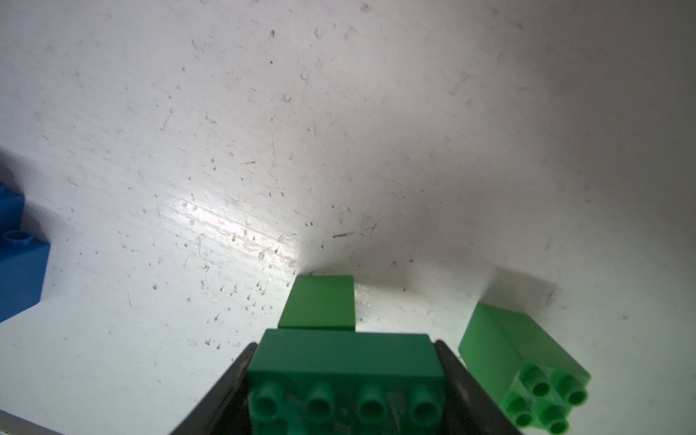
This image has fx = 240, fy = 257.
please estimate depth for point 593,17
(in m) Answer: 0.103 m
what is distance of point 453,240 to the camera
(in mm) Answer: 129 mm
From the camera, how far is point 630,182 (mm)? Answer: 121 mm
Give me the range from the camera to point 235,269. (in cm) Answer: 13.2 cm
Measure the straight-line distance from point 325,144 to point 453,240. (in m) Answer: 0.080 m
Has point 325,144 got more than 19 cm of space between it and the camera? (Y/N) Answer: N
